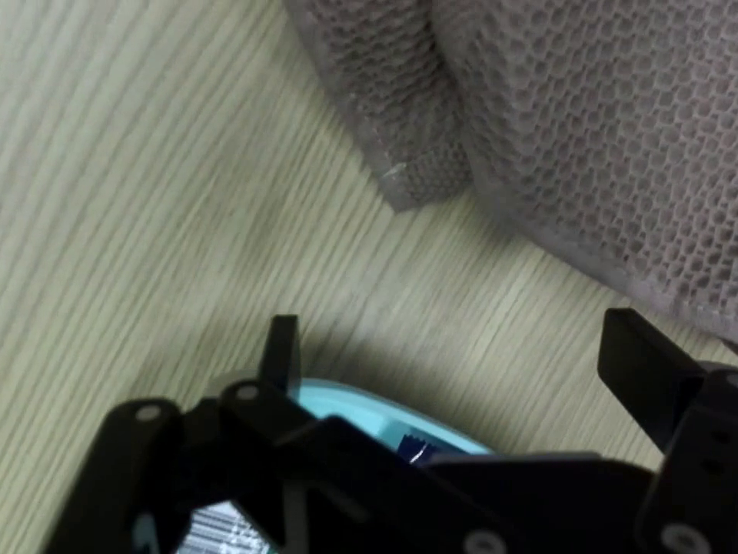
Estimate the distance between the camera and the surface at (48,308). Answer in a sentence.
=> I'd estimate 18.5 cm.
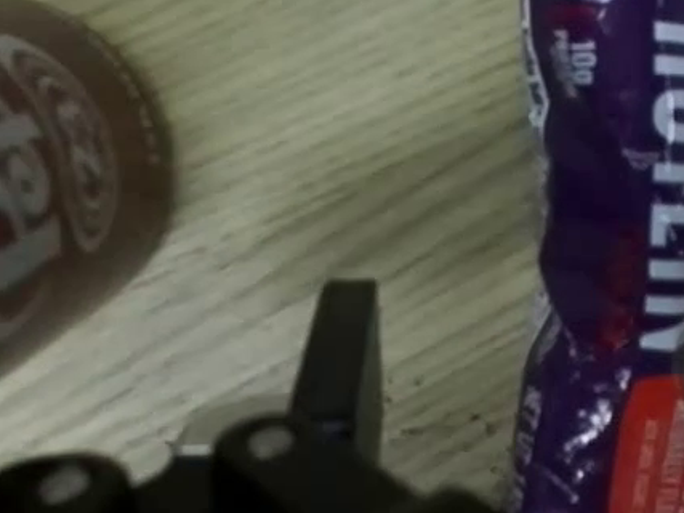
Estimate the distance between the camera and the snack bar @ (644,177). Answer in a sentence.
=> I'd estimate 16.2 cm.
